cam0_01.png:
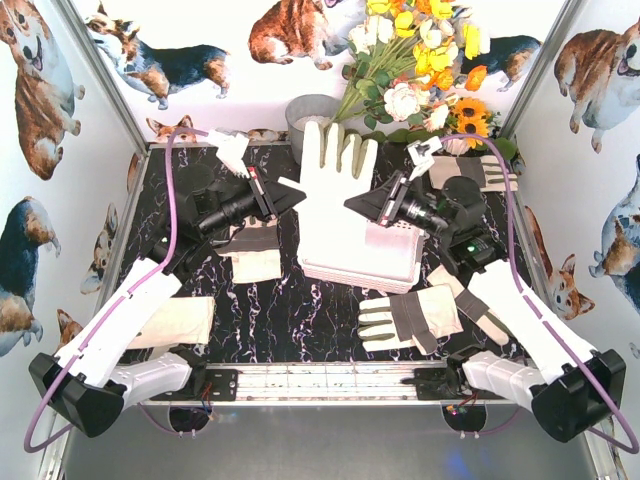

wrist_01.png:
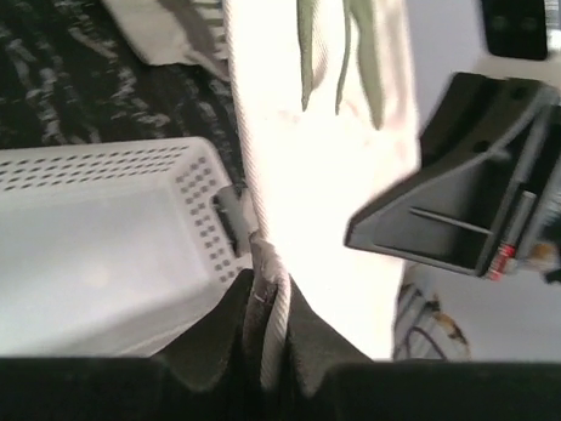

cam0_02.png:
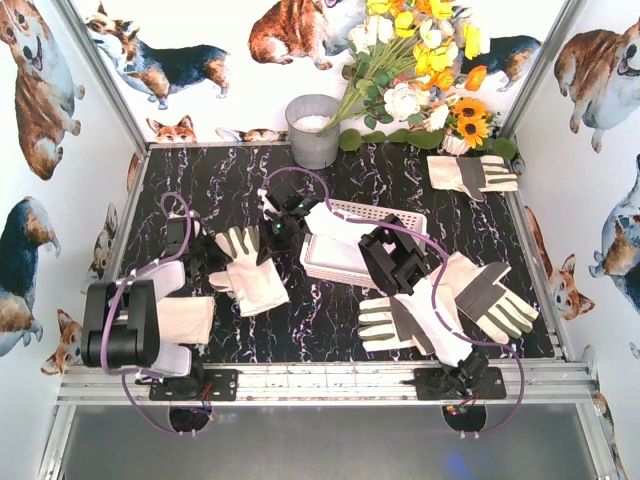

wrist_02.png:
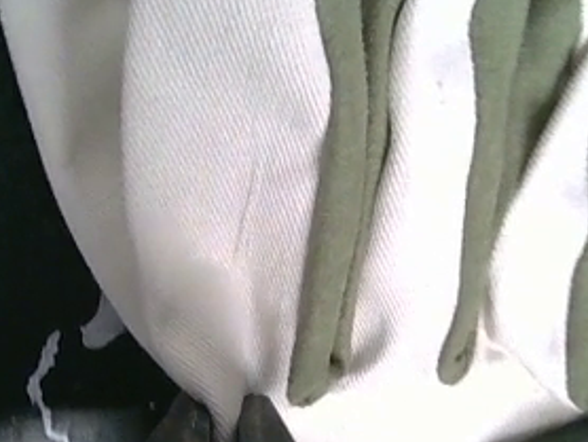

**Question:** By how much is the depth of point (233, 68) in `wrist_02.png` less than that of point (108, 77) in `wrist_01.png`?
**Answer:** 485 mm

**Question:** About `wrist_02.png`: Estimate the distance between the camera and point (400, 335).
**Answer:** 148 mm

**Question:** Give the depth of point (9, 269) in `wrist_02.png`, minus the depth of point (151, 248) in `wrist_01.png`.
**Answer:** -404 mm

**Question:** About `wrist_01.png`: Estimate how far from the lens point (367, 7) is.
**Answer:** 198 mm

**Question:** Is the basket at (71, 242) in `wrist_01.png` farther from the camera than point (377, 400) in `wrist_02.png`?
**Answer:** yes

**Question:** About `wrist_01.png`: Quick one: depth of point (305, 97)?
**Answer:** 148 mm

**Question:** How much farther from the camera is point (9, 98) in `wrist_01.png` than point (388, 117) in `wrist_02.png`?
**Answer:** 368 mm

